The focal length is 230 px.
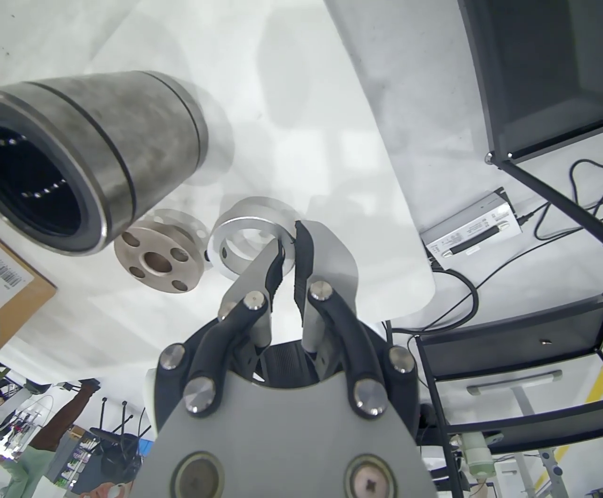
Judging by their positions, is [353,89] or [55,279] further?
[55,279]

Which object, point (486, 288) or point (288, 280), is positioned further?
point (486, 288)

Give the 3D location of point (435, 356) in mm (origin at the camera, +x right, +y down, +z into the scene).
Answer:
(706, 570, 1051)

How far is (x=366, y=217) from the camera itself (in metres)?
0.124

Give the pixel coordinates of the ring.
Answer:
(248, 211)

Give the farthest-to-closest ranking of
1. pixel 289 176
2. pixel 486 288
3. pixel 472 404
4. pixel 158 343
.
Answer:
1. pixel 472 404
2. pixel 486 288
3. pixel 158 343
4. pixel 289 176

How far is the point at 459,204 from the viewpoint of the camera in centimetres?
69.9

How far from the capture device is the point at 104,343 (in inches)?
11.43

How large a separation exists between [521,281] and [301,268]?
1.149m

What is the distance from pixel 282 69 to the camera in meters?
0.089

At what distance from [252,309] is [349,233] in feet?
0.245

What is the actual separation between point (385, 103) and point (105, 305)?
2.378 feet

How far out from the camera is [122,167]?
6.3cm

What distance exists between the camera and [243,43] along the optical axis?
0.085 m

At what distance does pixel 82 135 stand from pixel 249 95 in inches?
2.63

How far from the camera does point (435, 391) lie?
0.952 meters

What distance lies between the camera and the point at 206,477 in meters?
0.044

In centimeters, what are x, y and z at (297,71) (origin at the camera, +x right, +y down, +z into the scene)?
(0.2, -6.9, 8.9)
